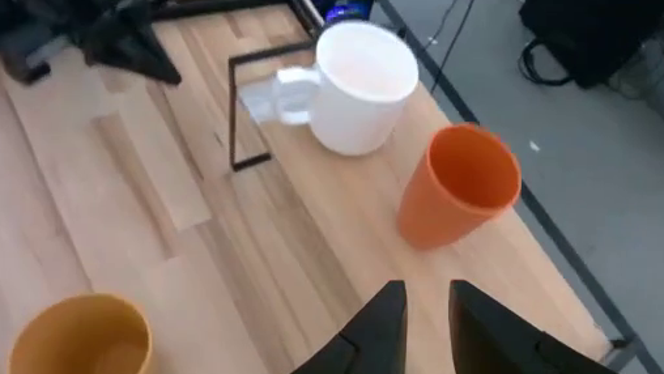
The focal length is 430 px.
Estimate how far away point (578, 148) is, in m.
2.23
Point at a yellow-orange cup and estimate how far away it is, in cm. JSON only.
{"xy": [84, 345], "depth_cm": 35.5}
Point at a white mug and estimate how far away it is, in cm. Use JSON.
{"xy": [345, 96], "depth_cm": 33.0}
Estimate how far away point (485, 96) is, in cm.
217.1
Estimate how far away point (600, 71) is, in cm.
243.4
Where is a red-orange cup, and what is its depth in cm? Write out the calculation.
Pixel: (464, 186)
Edges: (431, 247), (493, 134)
Span in the image = √((493 - 431)² + (247 - 134)²) = 129 px
True span ≈ 10.8 cm
Distance = focal length · true span / span in the image = 430 · 10.8 / 129 = 36.0 cm
